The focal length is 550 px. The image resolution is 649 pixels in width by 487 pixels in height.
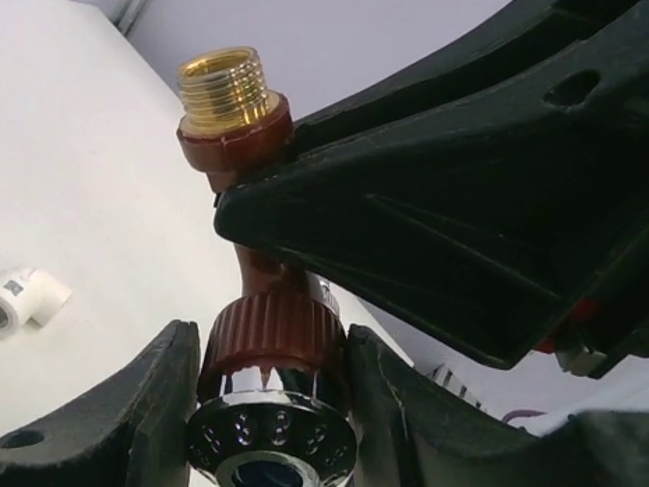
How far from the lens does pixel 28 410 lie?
0.33 metres

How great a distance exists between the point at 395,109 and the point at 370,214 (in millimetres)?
31

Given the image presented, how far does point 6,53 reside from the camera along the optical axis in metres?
0.57

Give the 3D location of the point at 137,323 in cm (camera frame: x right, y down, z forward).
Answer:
(-15.7, 6.7, 44.6)

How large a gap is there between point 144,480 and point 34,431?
0.072 feet

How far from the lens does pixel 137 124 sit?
0.66 m

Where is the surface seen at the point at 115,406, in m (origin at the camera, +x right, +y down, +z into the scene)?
(-0.034, 0.027, 0.086)

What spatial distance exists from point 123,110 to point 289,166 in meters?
0.60

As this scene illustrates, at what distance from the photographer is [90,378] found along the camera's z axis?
379 mm

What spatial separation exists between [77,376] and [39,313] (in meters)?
0.05

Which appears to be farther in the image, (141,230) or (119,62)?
(119,62)

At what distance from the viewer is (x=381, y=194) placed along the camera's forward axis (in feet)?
0.39

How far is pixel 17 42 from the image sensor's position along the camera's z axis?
0.60 meters

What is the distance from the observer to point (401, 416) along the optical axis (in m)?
0.09

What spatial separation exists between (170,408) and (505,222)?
81 mm

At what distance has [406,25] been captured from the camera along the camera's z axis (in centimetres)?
71.3

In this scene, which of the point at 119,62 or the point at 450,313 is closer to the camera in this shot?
the point at 450,313

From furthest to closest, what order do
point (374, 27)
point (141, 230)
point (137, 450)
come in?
point (374, 27), point (141, 230), point (137, 450)

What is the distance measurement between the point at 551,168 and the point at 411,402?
2.19 inches

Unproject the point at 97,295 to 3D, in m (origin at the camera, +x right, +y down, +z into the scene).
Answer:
(-0.187, 0.042, 0.436)

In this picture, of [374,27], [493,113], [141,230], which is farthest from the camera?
[374,27]

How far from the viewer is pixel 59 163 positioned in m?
0.51
